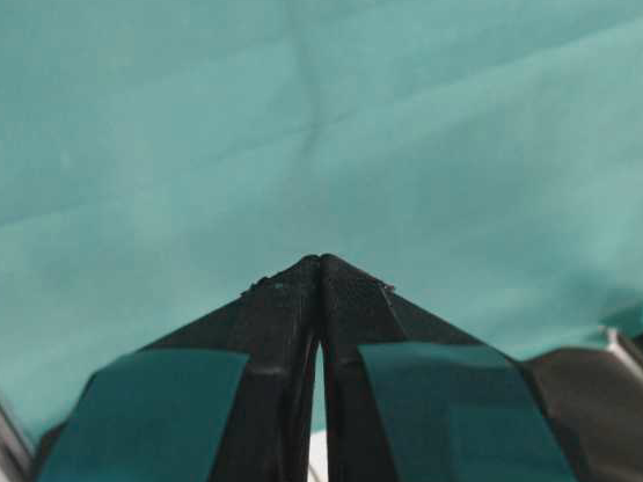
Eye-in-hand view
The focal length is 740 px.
Looking at this photo, what's the depth of the point at column 116, row 92?
a. 0.391 m
b. 1.367 m
c. 0.731 m
d. 0.209 m
a.
From the camera, how far is the point at column 502, row 363?
a. 0.069 m
b. 0.382 m
c. 0.122 m
d. 0.216 m
a.
What is the distance between the camera and the point at column 100, row 77?
a. 0.644 m
b. 1.075 m
c. 0.385 m
c.
Tell me the distance between the point at column 66, row 73 and the point at column 542, row 284.
a. 0.348 m
b. 1.554 m
c. 0.736 m
a.
From the camera's point of view, which is nearer: the point at column 599, row 42 or the point at column 90, row 17?
a. the point at column 90, row 17
b. the point at column 599, row 42
a.
Is the point at column 542, row 284 nearer to the camera than the point at column 66, row 73, or the other way round?
a. the point at column 66, row 73
b. the point at column 542, row 284
a.
How far would I have to move to get from the point at column 90, row 17 to the point at column 599, row 42 in a straight line?
a. 0.135 m
b. 0.446 m
c. 0.201 m
d. 0.300 m
d.
